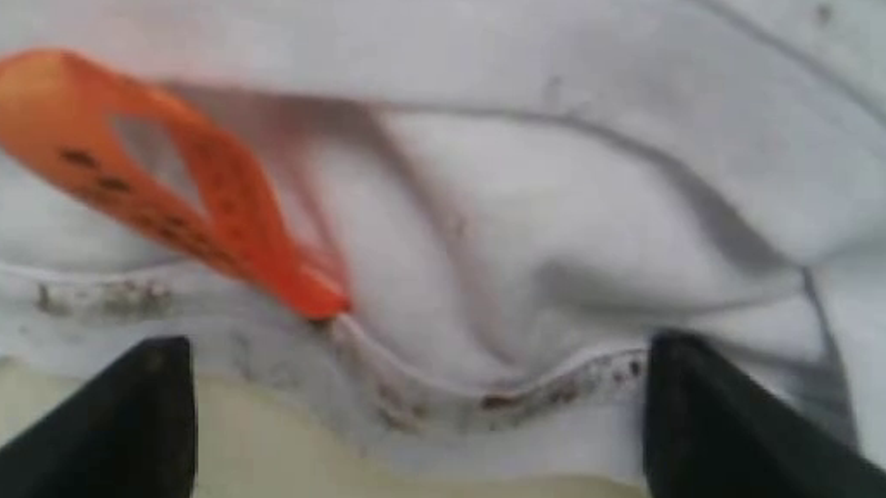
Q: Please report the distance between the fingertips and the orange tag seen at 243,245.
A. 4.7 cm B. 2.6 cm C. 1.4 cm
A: A
